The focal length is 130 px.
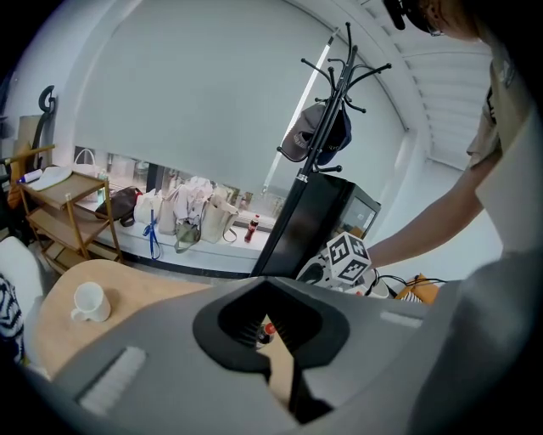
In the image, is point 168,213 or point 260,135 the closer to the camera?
point 168,213

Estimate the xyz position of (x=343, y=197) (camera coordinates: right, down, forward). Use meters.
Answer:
(0.299, -0.074, 0.476)

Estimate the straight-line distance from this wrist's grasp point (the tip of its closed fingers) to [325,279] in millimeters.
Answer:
230

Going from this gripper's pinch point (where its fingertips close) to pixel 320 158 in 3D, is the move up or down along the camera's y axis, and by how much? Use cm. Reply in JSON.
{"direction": "up", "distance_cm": 27.1}

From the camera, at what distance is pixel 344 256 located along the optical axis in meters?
0.228

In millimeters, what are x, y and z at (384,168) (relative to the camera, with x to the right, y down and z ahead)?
(1564, -640, 1335)

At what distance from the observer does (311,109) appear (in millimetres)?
426

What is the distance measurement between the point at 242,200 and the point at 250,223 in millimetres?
566

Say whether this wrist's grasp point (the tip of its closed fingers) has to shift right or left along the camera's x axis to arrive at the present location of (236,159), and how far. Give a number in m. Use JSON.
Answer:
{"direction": "left", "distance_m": 0.236}

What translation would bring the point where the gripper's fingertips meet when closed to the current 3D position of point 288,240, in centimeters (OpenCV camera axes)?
(9.8, 9.1, 61.0)

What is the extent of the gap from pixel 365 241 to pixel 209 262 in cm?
207.9

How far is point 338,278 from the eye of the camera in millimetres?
231

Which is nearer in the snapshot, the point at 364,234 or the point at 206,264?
the point at 364,234

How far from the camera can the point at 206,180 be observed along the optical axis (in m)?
1.123

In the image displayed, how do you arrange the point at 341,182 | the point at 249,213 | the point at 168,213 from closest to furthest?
the point at 341,182, the point at 168,213, the point at 249,213

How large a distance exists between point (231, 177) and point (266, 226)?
0.637 m

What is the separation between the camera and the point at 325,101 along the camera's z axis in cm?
41.4

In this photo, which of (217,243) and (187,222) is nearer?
(187,222)

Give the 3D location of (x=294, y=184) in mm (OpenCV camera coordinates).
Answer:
(99, -121, 489)

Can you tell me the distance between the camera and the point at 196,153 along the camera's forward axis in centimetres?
72.5

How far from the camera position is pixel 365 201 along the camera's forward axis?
1.684 ft

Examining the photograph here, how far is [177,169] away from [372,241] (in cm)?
243.3

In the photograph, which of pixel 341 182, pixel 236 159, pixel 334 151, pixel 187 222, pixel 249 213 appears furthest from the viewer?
pixel 249 213

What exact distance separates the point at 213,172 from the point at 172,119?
1.482 feet

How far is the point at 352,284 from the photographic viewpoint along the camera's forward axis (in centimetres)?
24.4

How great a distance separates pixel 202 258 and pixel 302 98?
1.421 meters

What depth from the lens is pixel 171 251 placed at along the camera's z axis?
2.508ft
